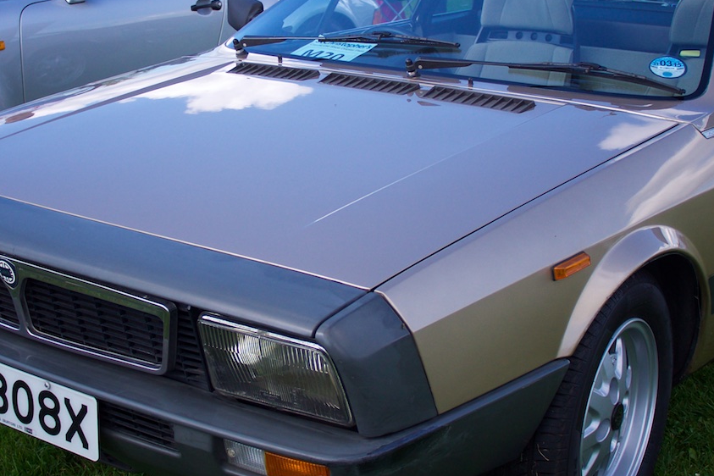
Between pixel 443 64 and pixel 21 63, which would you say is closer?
pixel 443 64

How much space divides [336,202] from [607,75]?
1026 millimetres

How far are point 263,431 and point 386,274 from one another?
14.1 inches

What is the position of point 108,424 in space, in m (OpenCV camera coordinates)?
(-0.49, 0.37, 2.00)

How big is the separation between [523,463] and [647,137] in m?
0.85

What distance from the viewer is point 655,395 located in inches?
97.0

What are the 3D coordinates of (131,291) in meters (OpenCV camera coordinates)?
(-0.43, 0.10, 1.89)

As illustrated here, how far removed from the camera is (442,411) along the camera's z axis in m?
1.83

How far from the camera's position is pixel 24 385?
2081 mm

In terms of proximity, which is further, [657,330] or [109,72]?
[109,72]

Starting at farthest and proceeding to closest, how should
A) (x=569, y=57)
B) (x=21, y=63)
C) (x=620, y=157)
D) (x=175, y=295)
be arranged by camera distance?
(x=21, y=63) > (x=569, y=57) > (x=620, y=157) > (x=175, y=295)

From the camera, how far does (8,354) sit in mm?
2105

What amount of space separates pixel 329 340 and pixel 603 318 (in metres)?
0.71

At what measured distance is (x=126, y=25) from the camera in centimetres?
495

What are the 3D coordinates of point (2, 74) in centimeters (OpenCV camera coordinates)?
(-162, -75, 454)

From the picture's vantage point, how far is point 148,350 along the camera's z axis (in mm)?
1967

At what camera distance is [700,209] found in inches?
95.2

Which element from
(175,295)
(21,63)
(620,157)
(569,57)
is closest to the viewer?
(175,295)

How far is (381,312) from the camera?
175 cm

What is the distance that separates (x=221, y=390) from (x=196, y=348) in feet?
0.30

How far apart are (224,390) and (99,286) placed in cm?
32

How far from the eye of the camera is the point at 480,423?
6.19ft

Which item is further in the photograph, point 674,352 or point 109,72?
point 109,72
